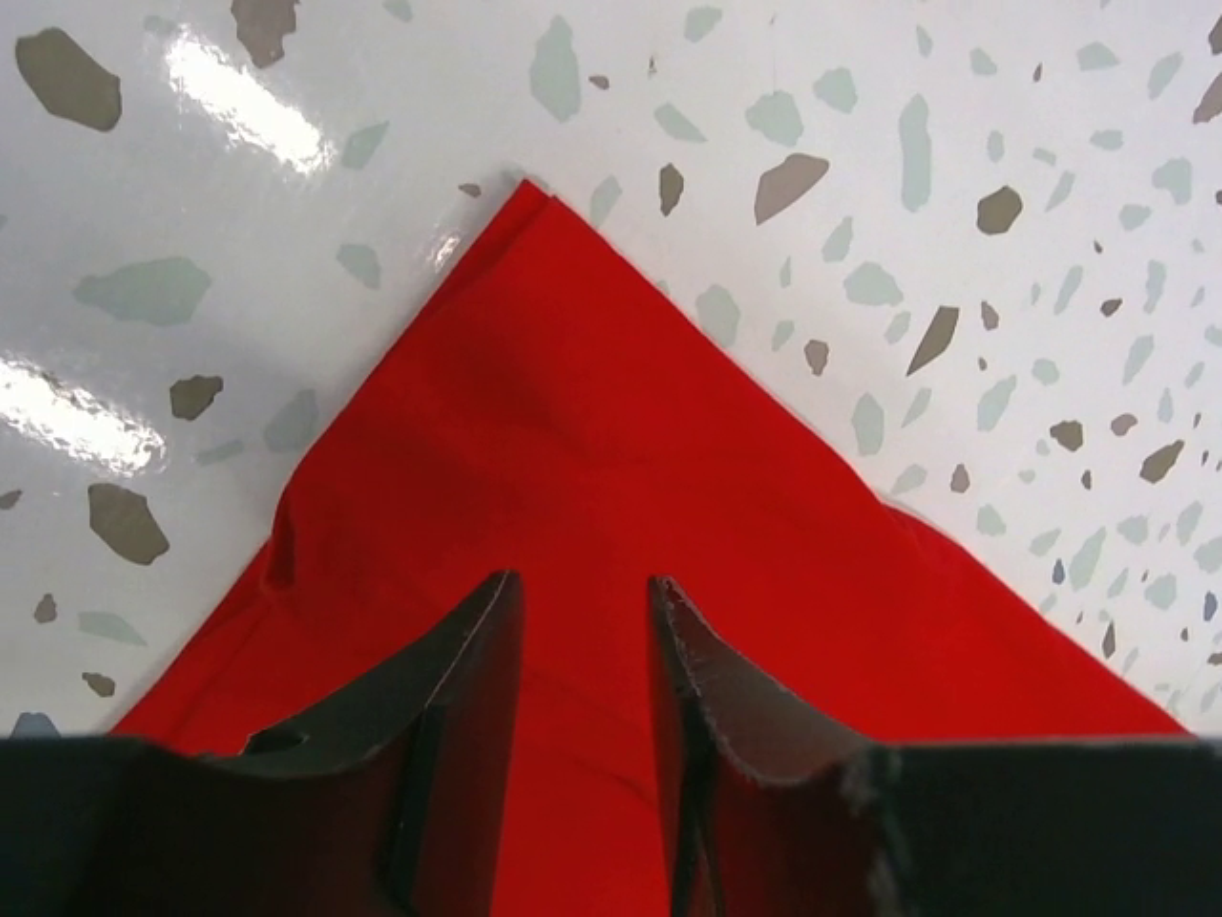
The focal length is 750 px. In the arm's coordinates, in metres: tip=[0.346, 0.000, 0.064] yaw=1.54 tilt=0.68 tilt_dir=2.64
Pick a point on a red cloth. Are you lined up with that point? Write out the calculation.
Red cloth: pixel (554, 430)
Spot straight below the gripper: (518, 507)
Error right in the image: about 0.010 m
Error up in the image: about 0.020 m
Image right, in the arm's axes = (cos(yaw), sin(yaw)) = (cos(1.54), sin(1.54)) = (0.031, 1.000)
Image up, in the arm's axes = (-sin(yaw), cos(yaw)) = (-1.000, 0.031)
Move = error right * image right + error up * image up = 0.010 * (0.031, 1.000) + 0.020 * (-1.000, 0.031) = (-0.020, 0.011) m
New position = tip + move = (0.346, 0.000) + (-0.020, 0.011) = (0.326, 0.011) m
Length of the move = sqrt((-0.020)^2 + 0.011^2) = 0.023 m
Lined up (within 0.02 m)? 0.023 >= 0.02, so no
